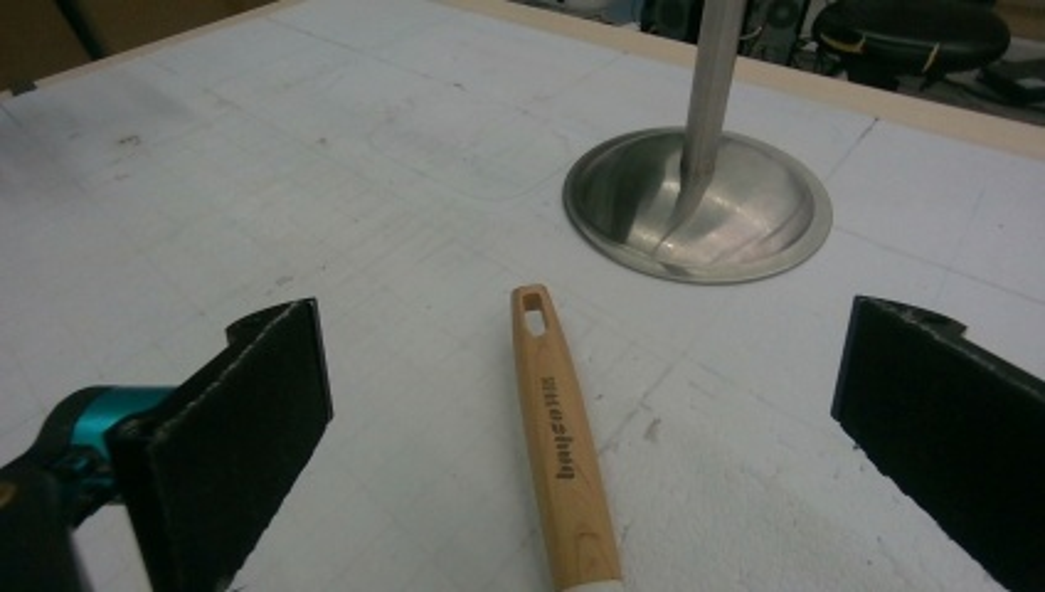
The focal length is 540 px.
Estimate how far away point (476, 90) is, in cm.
42.1
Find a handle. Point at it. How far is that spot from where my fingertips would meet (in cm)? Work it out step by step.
Where the fingertips would meet: pixel (564, 336), depth: about 11.2 cm
Handle: pixel (563, 460), depth: about 17.3 cm
Ahead = object depth - fingertip depth = 17.3 - 11.2 = 6.1 cm
Right of the fingertips: about 0.5 cm
Down from the fingertips: about 4.5 cm
Distance = sqrt(ahead^2 + right^2 + down^2) = sqrt(6.1^2 + 0.5^2 + 4.5^2) = 7.6 cm
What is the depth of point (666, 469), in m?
0.190
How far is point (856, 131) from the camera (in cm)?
33.5
